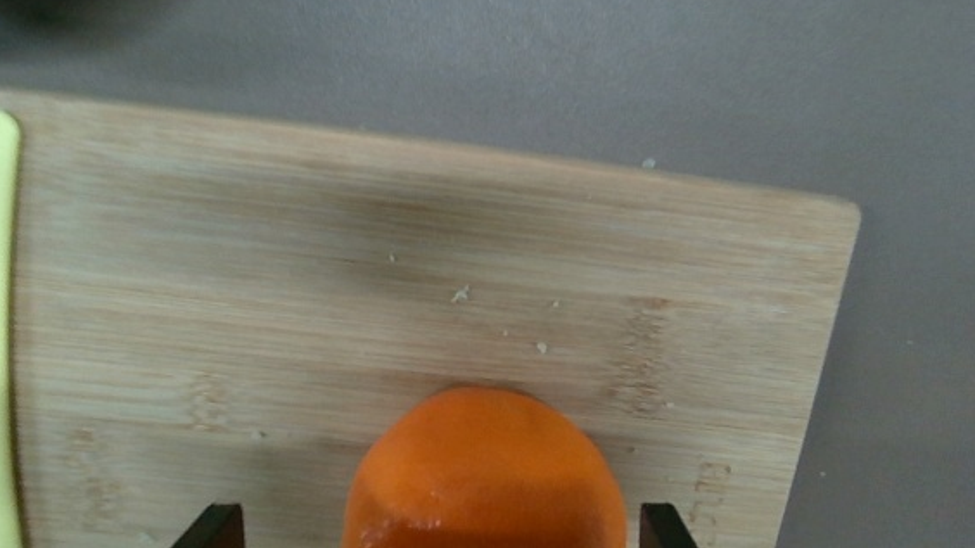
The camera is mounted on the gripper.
How far am I from the board at (x=362, y=293), measured at the fingertips? No need to be exact. It may not be in the frame, in which case answer "unknown". Answer: about 0.06 meters
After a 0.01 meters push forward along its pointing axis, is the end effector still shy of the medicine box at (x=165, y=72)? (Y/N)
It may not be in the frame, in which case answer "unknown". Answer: unknown
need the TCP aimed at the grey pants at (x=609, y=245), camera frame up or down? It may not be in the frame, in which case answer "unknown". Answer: unknown
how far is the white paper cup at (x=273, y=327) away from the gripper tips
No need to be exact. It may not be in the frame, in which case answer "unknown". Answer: unknown
